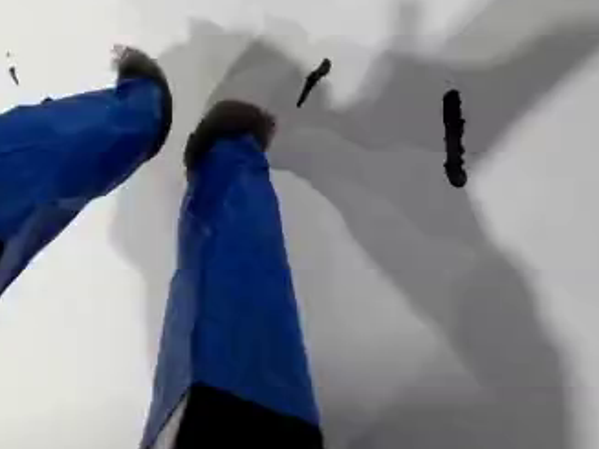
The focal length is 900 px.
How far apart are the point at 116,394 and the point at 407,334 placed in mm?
71

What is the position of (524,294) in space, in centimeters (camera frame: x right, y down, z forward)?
(4.0, 1.2, 16.8)

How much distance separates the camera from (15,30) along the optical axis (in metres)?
0.18

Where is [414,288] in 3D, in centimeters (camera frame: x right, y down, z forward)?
(2.2, 1.2, 17.4)

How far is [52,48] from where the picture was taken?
179mm

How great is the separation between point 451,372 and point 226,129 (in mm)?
64

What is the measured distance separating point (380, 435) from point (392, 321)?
0.03 m

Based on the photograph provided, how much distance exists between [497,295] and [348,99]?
0.147 ft

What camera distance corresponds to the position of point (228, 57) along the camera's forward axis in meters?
0.17

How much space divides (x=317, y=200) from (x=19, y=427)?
10.3 centimetres

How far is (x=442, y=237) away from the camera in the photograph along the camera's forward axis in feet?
0.56

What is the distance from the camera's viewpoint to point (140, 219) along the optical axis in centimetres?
18.9

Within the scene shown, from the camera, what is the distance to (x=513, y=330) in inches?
6.73

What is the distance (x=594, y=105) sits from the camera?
0.505 feet

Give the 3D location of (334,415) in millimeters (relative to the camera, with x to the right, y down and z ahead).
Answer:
(7, 40, 189)

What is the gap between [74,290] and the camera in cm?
20.1

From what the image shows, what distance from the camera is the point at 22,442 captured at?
221mm

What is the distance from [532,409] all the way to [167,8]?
0.334 feet
